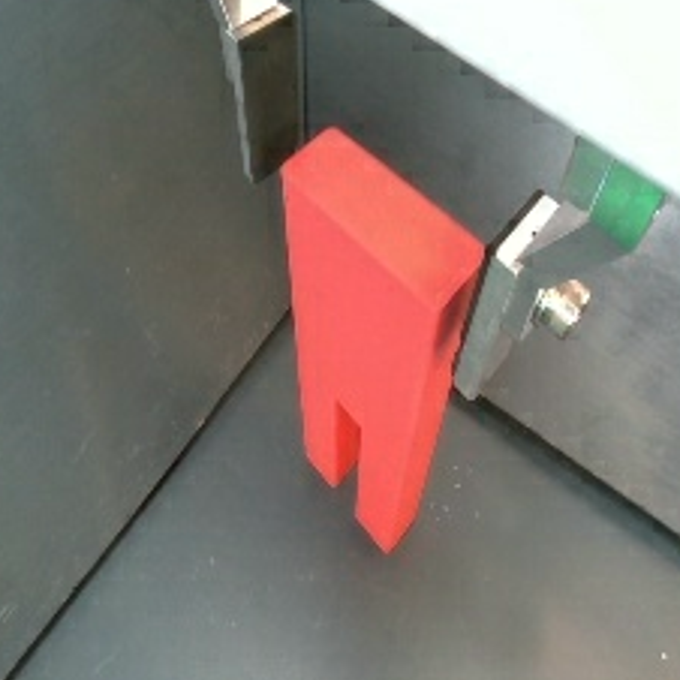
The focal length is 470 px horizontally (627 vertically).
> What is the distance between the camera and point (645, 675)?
It's 22.1 centimeters away.
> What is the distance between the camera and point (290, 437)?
It's 27.4 centimeters away.
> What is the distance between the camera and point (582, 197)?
It's 9.6 centimeters away.
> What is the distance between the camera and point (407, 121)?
It's 28.7 centimeters away.
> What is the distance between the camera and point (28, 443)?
It's 21.5 centimeters away.
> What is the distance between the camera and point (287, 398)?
It's 28.6 centimeters away.
